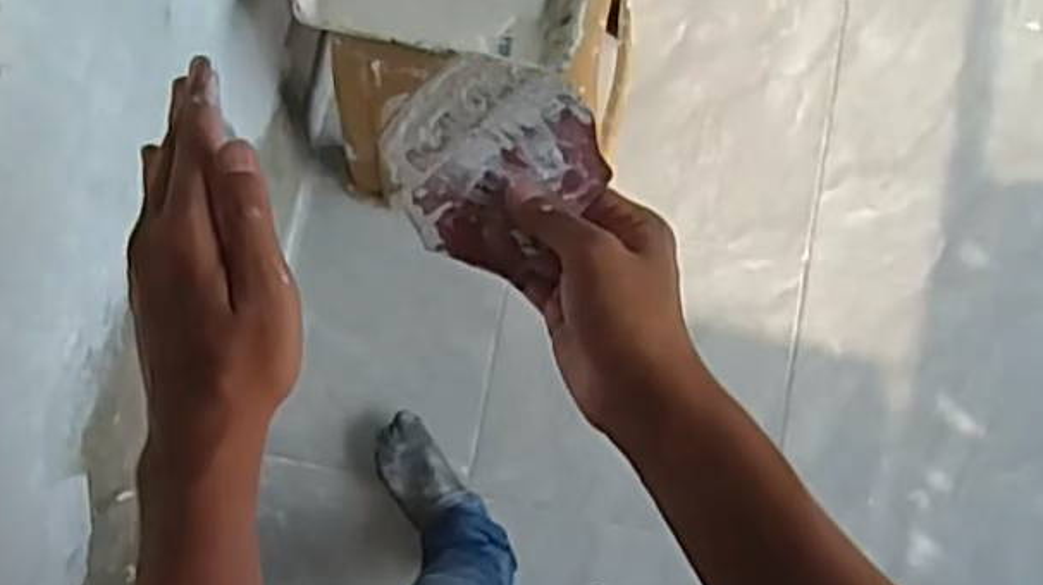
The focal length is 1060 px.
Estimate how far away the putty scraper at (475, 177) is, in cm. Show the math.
Edges: (391, 107), (587, 208)
Physical span ≈ 10.5 cm
Span in pixels = √((587 - 391)² + (208 - 107)²) = 220 px
Distance from the camera = focal length · physical span / span in pixels = 1060 · 10.5 / 220 = 50.6 cm
